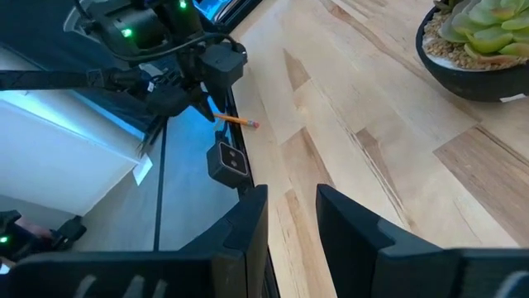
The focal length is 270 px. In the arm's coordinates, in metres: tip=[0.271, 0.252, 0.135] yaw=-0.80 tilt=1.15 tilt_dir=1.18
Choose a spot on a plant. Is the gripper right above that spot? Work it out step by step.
Plant: pixel (485, 25)
Spot straight below the gripper: (412, 263)
Offset right in the picture: about 0.100 m
Offset up in the picture: about 0.110 m
Picture right, in the arm's axes = (cos(yaw), sin(yaw)) = (cos(-0.80), sin(-0.80)) = (0.697, -0.717)
Picture up, in the arm's axes = (-sin(yaw), cos(yaw)) = (0.717, 0.697)
Move = offset right * picture right + offset up * picture up = 0.100 * (0.697, -0.717) + 0.110 * (0.717, 0.697) = (0.149, 0.005) m
New position = tip + move = (0.271, 0.252) + (0.149, 0.005) = (0.420, 0.257) m
Length of the move = sqrt(0.149^2 + 0.005^2) = 0.149 m
Lined up (within 0.02 m)? 0.149 >= 0.02, so no
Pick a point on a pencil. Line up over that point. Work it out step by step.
Pencil: pixel (243, 121)
Spot straight below the gripper: (412, 263)
Offset right in the picture: about -0.181 m
Offset up in the picture: about 0.236 m
Picture right, in the arm's axes = (cos(yaw), sin(yaw)) = (cos(-0.80), sin(-0.80)) = (0.697, -0.717)
Picture up, in the arm's axes = (-sin(yaw), cos(yaw)) = (0.717, 0.697)
Move = offset right * picture right + offset up * picture up = -0.181 * (0.697, -0.717) + 0.236 * (0.717, 0.697) = (0.043, 0.294) m
New position = tip + move = (0.271, 0.252) + (0.043, 0.294) = (0.314, 0.546) m
Length of the move = sqrt(0.043^2 + 0.294^2) = 0.297 m
Already lined up (within 0.02 m)? 0.297 >= 0.02, so no
